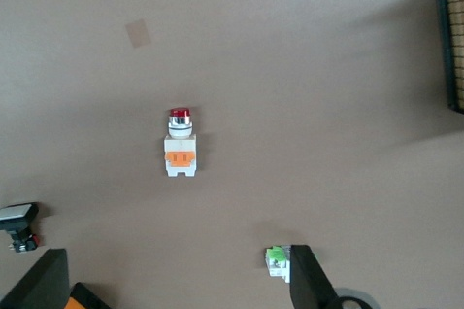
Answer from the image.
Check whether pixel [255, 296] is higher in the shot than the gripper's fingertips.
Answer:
No.
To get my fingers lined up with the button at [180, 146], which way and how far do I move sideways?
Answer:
2.0 cm to the left, roughly.
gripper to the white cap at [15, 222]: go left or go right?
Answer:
Left for the white cap at [15, 222].
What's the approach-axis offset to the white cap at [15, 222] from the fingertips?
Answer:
I'd say 29.2 cm.
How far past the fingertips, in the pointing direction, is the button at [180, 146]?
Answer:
About 28.3 cm, forward only.
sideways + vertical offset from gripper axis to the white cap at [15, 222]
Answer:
Move the gripper 22.6 cm to the left and 9.9 cm down.
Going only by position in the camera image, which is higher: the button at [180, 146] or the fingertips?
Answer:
The button at [180, 146] is higher in the camera image.
